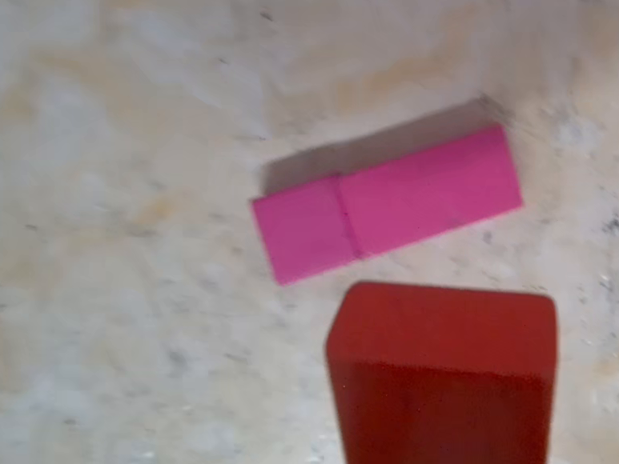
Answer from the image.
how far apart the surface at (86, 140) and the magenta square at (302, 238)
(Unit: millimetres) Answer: ~90 millimetres
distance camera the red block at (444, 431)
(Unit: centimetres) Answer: ~7.1 centimetres
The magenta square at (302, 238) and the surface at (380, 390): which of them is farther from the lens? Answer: the magenta square at (302, 238)
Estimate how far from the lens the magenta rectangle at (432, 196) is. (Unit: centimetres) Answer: ~18.6 centimetres
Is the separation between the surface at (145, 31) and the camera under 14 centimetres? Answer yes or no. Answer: no
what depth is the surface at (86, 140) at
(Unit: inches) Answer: ~8.9 inches
